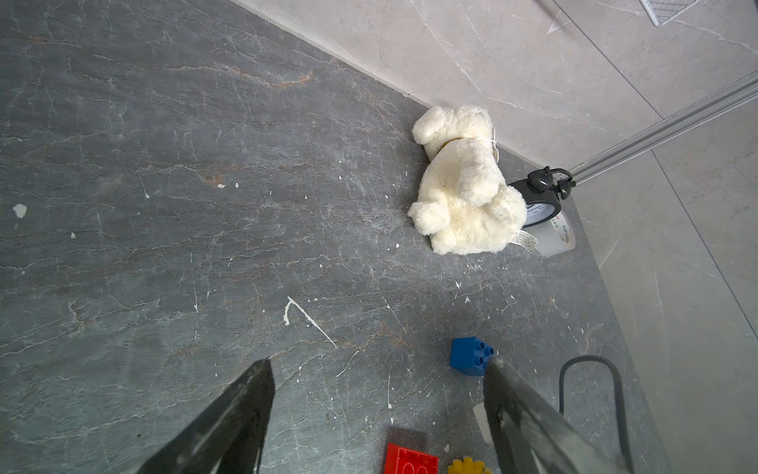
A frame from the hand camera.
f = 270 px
- the black alarm clock vs the plush toy at (467, 176) nearest fingers: plush toy
- claw tip to the blue brick distance (cm): 27
